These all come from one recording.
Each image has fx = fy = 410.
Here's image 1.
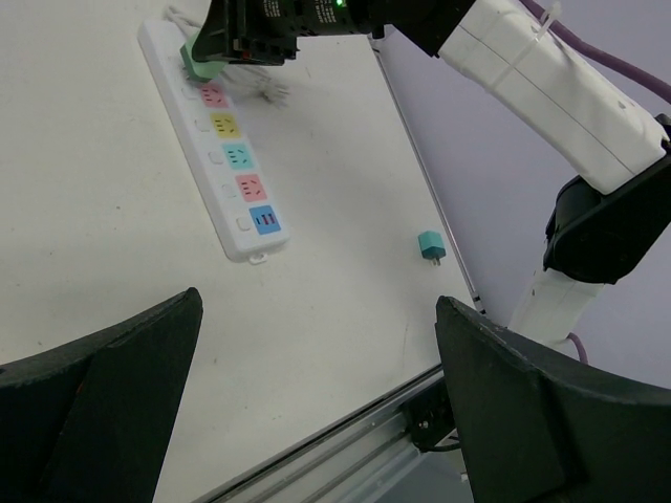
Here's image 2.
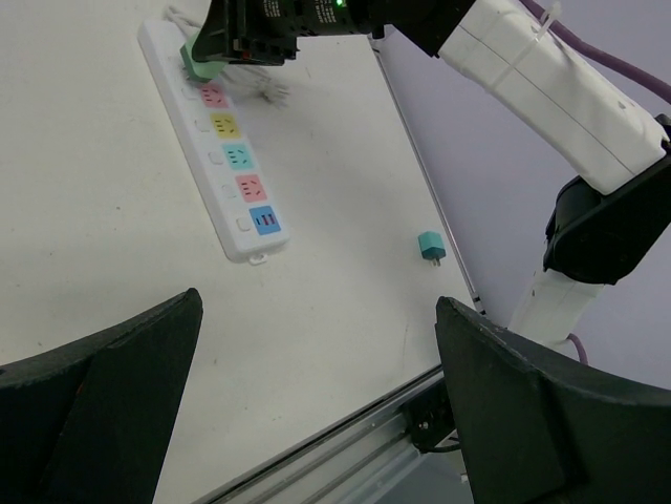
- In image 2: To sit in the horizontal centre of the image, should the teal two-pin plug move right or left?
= right
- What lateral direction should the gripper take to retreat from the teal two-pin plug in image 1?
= right
